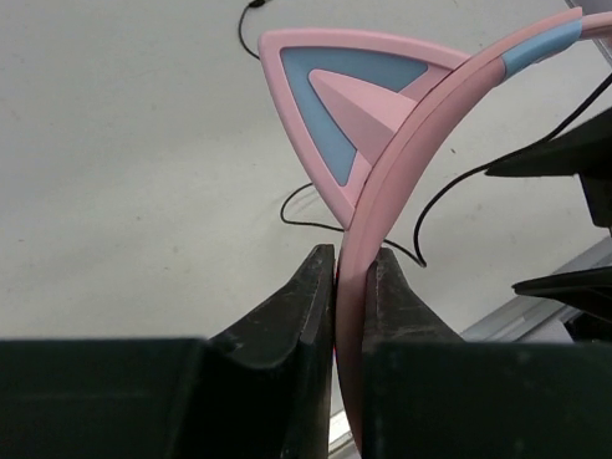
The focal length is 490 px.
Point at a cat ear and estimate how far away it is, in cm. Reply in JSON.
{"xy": [346, 86], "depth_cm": 12.1}
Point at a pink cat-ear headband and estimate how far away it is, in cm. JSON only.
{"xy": [367, 101], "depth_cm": 12.1}
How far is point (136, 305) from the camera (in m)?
0.429
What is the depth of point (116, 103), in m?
0.483
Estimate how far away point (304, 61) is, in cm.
12.0
